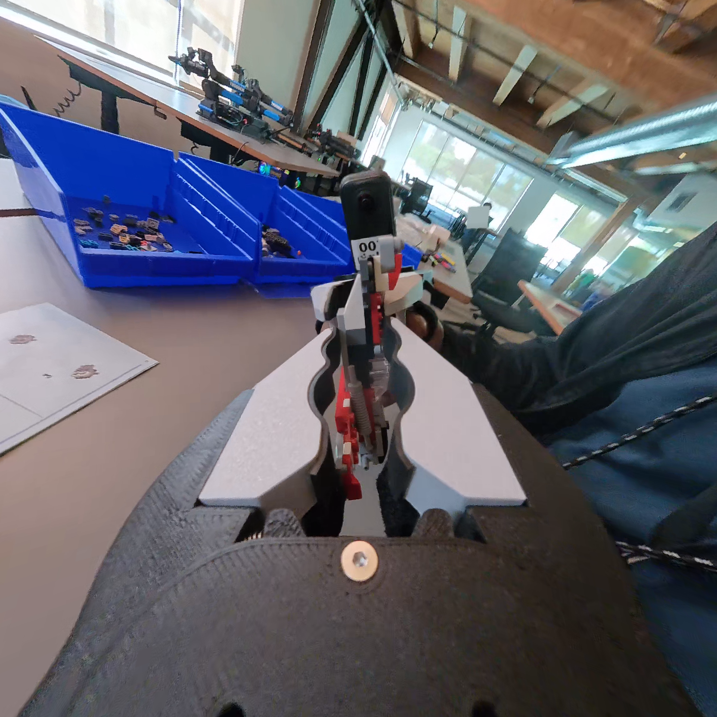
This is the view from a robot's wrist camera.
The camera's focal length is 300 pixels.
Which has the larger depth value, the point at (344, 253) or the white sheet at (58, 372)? The farther one is the point at (344, 253).
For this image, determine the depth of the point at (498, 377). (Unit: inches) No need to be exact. It's roughly 14 inches from the lens.
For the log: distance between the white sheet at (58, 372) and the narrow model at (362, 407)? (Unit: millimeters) They're about 278 millimeters apart.
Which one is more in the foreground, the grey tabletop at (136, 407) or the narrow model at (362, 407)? The narrow model is the nearer one.
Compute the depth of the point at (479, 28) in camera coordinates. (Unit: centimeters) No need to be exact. Looks like 442 centimeters.
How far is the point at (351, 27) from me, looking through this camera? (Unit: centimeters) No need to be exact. 497 centimeters, roughly.
